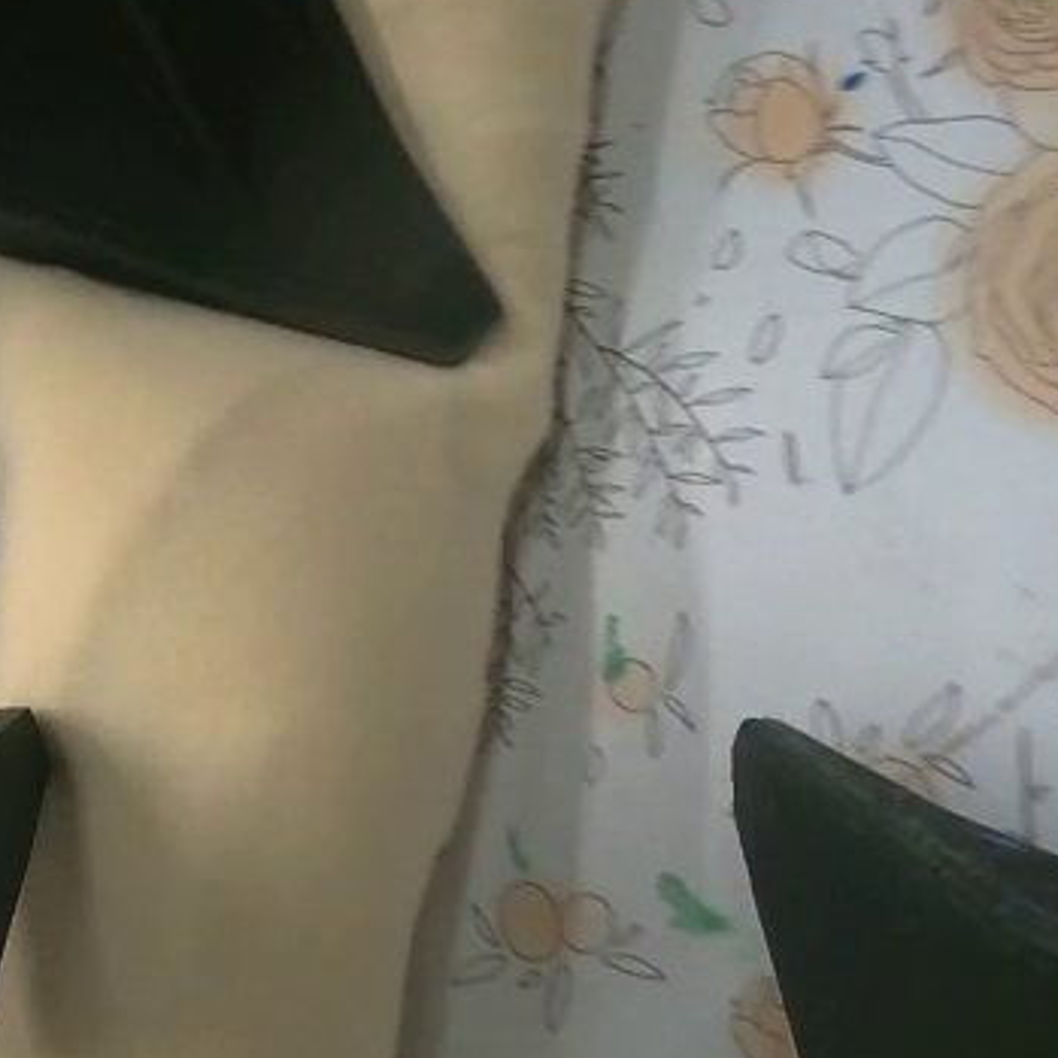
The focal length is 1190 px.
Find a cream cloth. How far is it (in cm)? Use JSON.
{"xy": [241, 604], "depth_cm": 14.6}
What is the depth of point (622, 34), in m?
0.194
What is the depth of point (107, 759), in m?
0.146
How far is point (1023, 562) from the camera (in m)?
0.163
